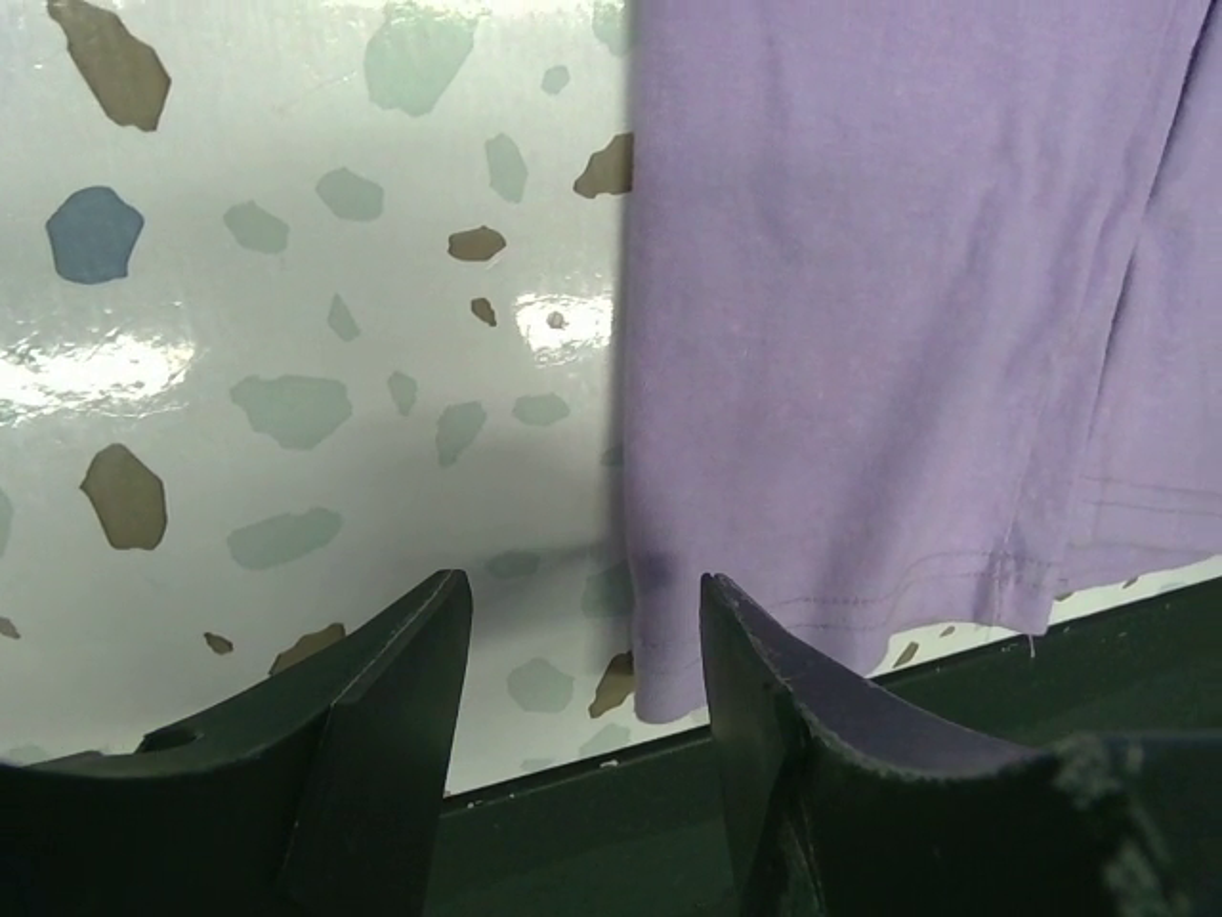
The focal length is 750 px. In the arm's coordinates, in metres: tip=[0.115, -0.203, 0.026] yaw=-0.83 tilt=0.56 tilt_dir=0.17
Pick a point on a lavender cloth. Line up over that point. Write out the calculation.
Lavender cloth: at (923, 335)
Going straight down, the gripper lands at: (556, 543)
Error right in the picture ~ 0.092 m
Error up in the picture ~ 0.042 m
Picture right, in the arm's axes = (cos(yaw), sin(yaw)) = (cos(-0.83), sin(-0.83)) = (0.675, -0.738)
Picture up, in the arm's axes = (-sin(yaw), cos(yaw)) = (0.738, 0.675)
Move = error right * picture right + error up * picture up = 0.092 * (0.675, -0.738) + 0.042 * (0.738, 0.675) = (0.093, -0.040) m
Target = tip + move = (0.115, -0.203) + (0.093, -0.040) = (0.208, -0.243) m
Distance to move = sqrt(0.093**2 + (-0.040)**2) = 0.101 m
Already lined up (within 0.02 m)? 0.101 >= 0.02, so no
